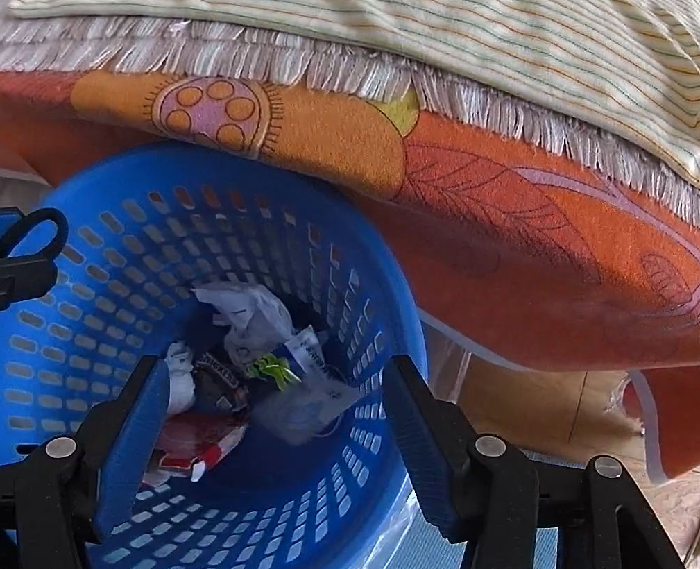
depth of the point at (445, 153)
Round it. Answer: 15 centimeters.
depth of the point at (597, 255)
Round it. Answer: 14 centimeters.
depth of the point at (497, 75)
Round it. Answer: 16 centimeters.
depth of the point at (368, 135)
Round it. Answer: 15 centimeters.
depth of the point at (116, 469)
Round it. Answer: 7 centimeters.
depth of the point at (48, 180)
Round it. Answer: 30 centimeters.
